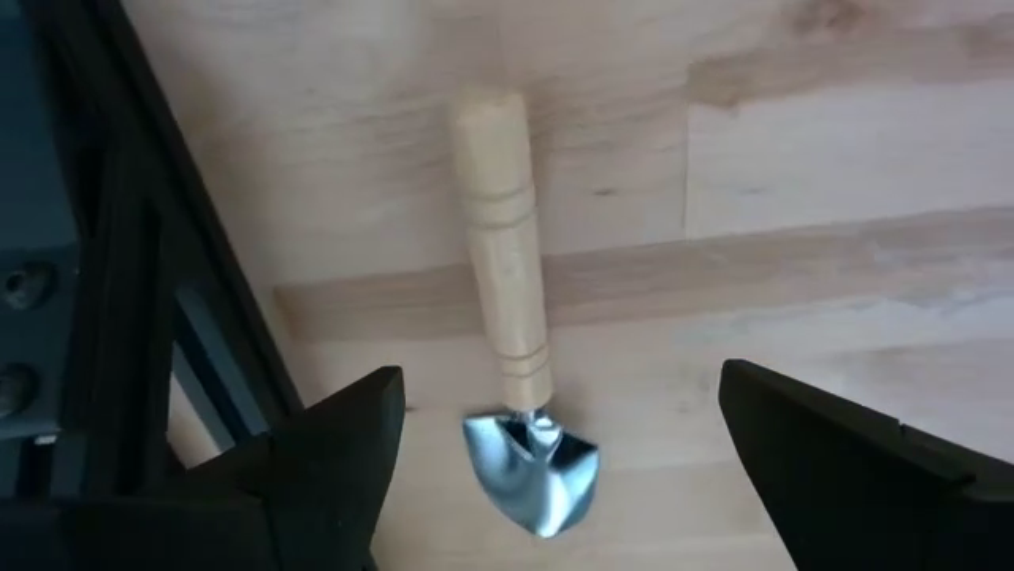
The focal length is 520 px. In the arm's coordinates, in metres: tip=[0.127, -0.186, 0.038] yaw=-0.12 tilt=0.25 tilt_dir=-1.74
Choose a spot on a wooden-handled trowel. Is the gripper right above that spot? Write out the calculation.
Wooden-handled trowel: pixel (504, 302)
Going straight down, the gripper lands at: (547, 248)
Gap right in the picture: about -0.013 m
Gap up in the picture: about -0.012 m
Picture right, in the arm's axes = (cos(yaw), sin(yaw)) = (cos(-0.12), sin(-0.12)) = (0.993, -0.120)
Picture up, in the arm's axes = (-sin(yaw), cos(yaw)) = (0.120, 0.993)
Move = gap right * picture right + gap up * picture up = -0.013 * (0.993, -0.120) + (-0.012) * (0.120, 0.993) = (-0.014, -0.010) m
Target = tip + move = (0.127, -0.186) + (-0.014, -0.010) = (0.113, -0.196) m
Length of the move = sqrt((-0.014)^2 + (-0.010)^2) = 0.017 m
Lined up (within 0.02 m)? 0.017 < 0.02, so yes
